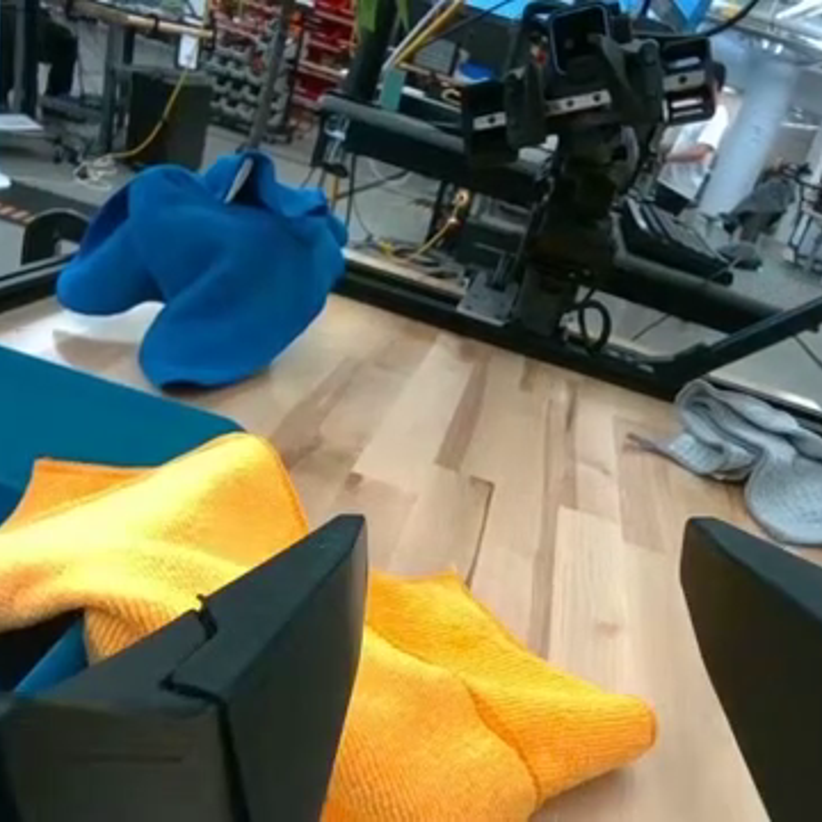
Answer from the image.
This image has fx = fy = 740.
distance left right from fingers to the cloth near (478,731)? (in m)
0.004m left.

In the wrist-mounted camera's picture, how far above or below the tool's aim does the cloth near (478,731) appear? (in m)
0.148m down.

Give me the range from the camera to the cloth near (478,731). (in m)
0.275m.

